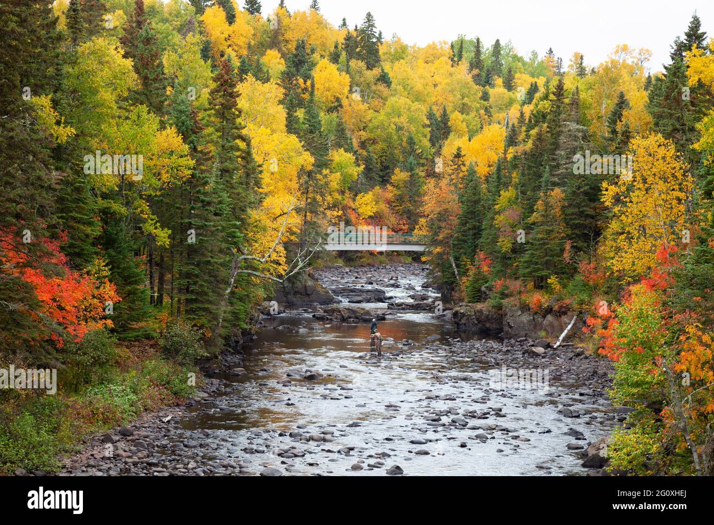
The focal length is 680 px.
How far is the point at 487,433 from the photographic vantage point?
25781mm

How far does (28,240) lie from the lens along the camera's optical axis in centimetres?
2159

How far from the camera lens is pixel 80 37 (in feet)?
119

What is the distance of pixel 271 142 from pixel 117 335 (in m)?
24.8

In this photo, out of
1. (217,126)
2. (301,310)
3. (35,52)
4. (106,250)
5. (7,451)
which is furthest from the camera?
(301,310)

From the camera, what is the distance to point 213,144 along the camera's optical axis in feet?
131

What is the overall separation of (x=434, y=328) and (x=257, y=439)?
31.4 metres

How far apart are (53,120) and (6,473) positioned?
14.4 meters

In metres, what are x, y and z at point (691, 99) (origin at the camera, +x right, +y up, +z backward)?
(21.64, 10.52, -43.69)

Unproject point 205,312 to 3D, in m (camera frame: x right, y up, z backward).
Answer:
(-7.86, -2.57, -34.97)

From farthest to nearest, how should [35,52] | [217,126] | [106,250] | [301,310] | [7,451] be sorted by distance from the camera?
[301,310] > [217,126] > [106,250] > [35,52] > [7,451]

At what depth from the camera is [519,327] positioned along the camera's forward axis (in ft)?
164

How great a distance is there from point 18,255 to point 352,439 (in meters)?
12.9

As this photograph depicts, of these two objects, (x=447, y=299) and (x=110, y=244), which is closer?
(x=110, y=244)

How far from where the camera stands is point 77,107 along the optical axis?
33094mm

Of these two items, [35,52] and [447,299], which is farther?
[447,299]

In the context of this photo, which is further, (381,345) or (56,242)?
(381,345)

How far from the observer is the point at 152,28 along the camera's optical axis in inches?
2936

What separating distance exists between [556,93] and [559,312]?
2649 cm

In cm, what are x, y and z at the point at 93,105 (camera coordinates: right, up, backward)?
(-1303, 776, -3344)

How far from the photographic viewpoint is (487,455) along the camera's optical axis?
910 inches

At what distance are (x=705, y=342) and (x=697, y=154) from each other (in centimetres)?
2496

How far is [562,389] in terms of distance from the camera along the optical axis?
33.6 metres
